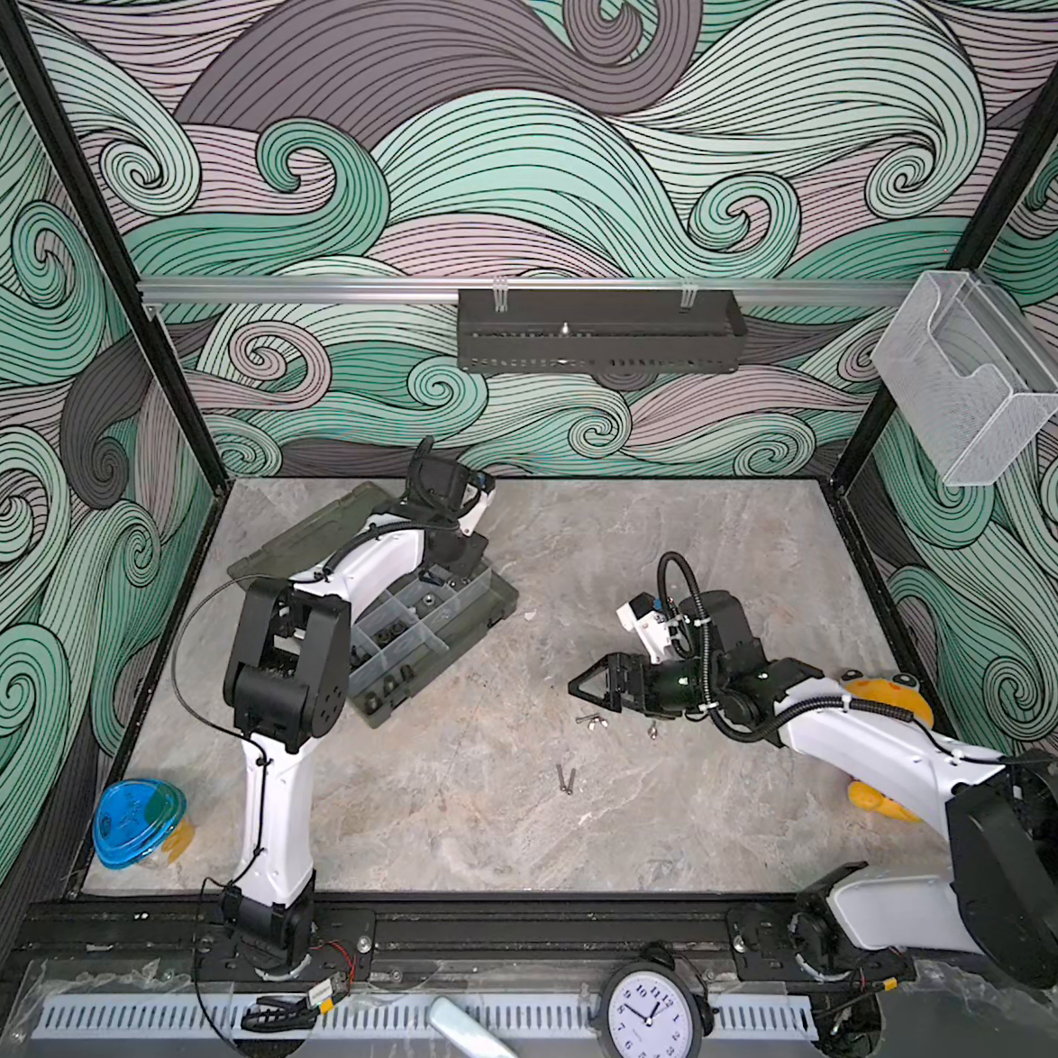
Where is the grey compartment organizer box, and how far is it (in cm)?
(428, 621), 97.8 cm
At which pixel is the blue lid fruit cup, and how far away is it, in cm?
(140, 822), 74.4 cm
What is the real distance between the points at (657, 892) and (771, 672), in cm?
34.1
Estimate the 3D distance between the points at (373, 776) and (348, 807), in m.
0.049
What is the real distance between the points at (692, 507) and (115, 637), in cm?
96.6
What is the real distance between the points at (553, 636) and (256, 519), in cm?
58.3
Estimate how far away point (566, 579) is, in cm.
109.7
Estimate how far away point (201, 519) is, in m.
1.223
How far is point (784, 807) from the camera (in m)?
0.856
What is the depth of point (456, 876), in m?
0.802
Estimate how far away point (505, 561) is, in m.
1.119
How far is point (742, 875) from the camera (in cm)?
80.1
